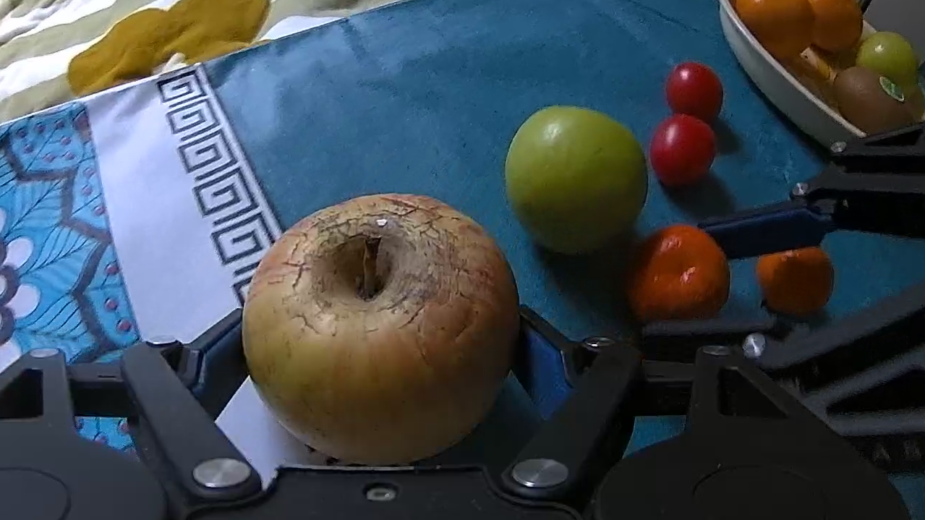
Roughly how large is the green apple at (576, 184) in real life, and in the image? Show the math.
Actual span ≈ 5.1 cm
Edges: (576, 107), (576, 253)
Span in the image = 253 - 107 = 146 px
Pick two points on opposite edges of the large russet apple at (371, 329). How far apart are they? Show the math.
Actual span ≈ 6.3 cm
Edges: (243, 329), (518, 329)
Span in the image = 518 - 243 = 275 px
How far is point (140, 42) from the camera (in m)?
0.57
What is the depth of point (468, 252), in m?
0.12
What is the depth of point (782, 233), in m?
0.15
